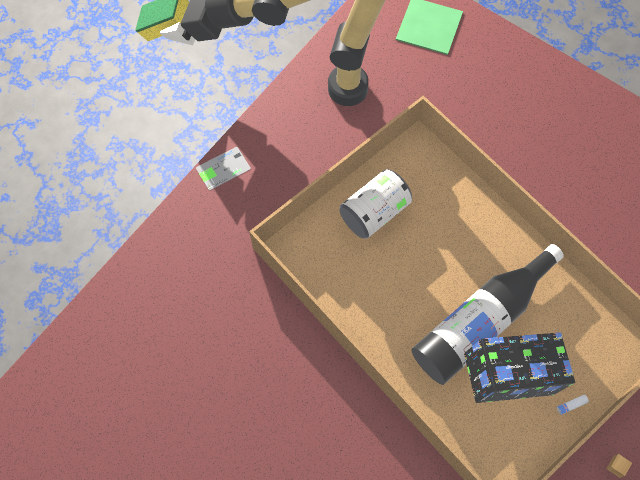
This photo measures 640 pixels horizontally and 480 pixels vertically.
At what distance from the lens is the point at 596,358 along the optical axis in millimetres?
1401

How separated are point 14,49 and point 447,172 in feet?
5.54

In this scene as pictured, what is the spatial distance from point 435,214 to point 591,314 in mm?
313

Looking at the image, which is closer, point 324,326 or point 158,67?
point 324,326

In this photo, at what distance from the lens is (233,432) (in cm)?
136.1

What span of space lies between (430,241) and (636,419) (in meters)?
0.44

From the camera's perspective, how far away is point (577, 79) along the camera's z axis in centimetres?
161.4

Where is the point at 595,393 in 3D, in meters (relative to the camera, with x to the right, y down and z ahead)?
(0.446, 0.249, 1.378)

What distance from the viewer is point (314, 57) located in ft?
5.37

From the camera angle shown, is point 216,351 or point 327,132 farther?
point 327,132

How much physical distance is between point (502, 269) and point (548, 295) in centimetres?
8.8

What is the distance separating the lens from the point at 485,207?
4.949 feet

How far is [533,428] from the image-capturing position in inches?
53.43

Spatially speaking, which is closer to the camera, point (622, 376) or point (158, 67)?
point (622, 376)

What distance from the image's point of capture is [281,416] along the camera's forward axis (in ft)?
4.50

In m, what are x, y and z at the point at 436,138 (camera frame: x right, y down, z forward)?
(0.214, -0.187, 1.563)

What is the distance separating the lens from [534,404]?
137.2cm

